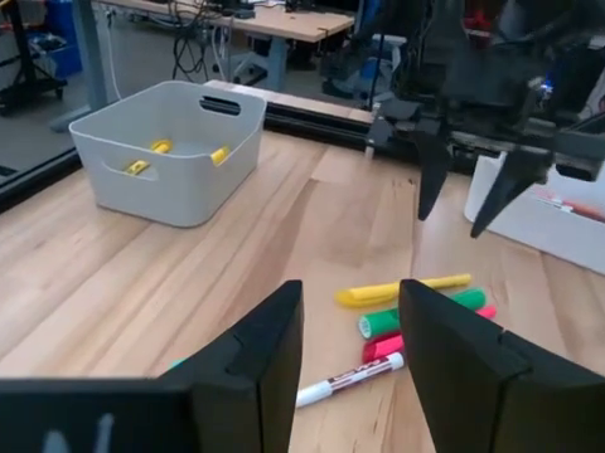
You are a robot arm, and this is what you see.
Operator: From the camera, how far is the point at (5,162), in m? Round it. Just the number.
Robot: 2.12
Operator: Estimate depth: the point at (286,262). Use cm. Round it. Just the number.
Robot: 38
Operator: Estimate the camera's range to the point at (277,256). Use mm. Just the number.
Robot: 390
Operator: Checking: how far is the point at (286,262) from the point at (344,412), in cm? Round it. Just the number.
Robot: 15
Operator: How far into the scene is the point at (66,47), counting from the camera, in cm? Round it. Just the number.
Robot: 288
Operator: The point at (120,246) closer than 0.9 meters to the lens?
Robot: Yep
